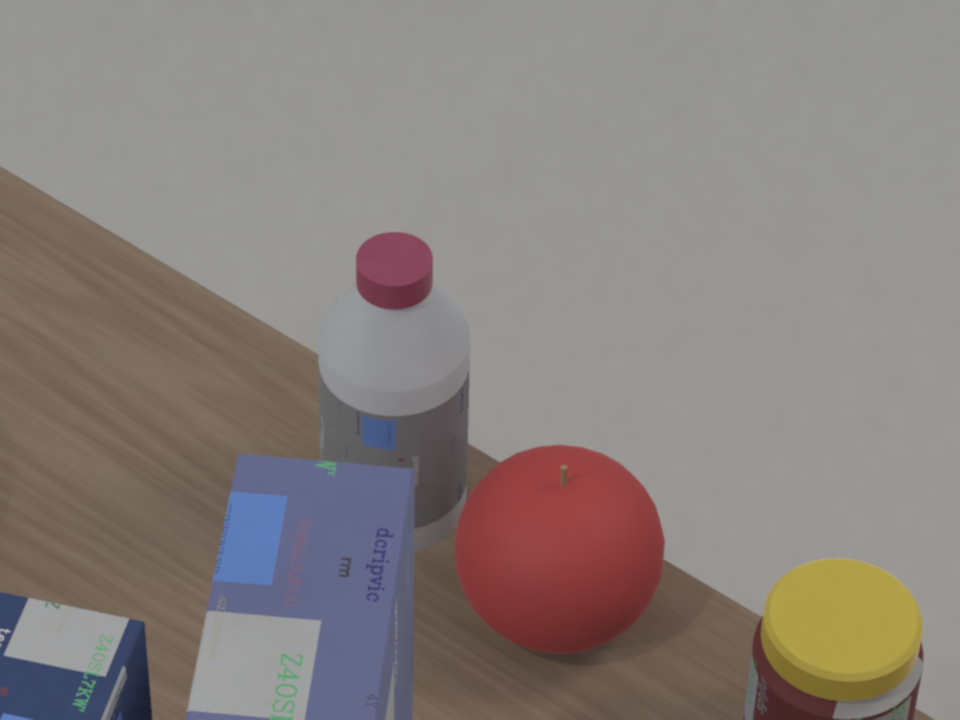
[request] The bottle at <399, 379> — depth?
[reply] 1.32 m
[request] The spot at pixel <110, 153> — depth?
[reply] 2.75 m
[request] The jar at <836, 646> — depth?
[reply] 1.18 m
[request] The spot at pixel <678, 676> — depth?
[reply] 1.35 m
[request] The spot at pixel <506, 502> — depth?
[reply] 1.32 m
[request] The spot at pixel <640, 505> — depth?
[reply] 1.33 m
